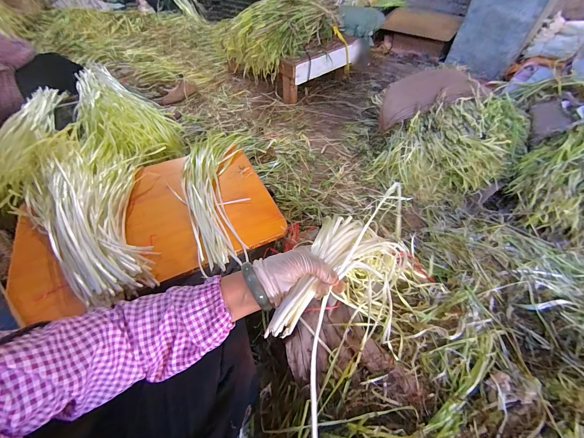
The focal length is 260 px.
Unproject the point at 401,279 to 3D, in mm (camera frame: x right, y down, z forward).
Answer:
(327, 182, 785)

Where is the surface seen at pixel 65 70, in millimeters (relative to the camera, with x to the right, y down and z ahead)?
(-980, -641, 1135)

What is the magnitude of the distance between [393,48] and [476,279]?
6.938 ft

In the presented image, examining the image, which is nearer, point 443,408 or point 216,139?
point 443,408

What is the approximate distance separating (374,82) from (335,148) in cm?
85.9

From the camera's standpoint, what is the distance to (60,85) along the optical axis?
1174 millimetres

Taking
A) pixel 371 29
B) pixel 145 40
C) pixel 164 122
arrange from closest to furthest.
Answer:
pixel 164 122, pixel 371 29, pixel 145 40

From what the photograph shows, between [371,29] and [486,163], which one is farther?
[371,29]

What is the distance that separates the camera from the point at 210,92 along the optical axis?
5.434 feet

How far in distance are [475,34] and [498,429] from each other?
7.689 ft

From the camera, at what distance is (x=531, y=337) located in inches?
30.03

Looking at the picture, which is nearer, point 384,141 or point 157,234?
point 157,234

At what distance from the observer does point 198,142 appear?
844 mm

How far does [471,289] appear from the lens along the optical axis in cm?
78.3

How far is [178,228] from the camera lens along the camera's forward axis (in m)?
0.654

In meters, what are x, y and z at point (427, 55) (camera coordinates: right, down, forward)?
(1.070, -1.294, 2.076)

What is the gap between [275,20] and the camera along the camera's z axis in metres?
1.372

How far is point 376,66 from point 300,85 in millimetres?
827

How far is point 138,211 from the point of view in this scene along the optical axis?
0.686 metres

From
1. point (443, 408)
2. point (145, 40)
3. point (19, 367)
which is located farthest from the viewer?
point (145, 40)

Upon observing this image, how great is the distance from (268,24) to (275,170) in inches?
31.33

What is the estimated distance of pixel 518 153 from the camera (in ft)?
3.184

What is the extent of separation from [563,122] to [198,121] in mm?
1608
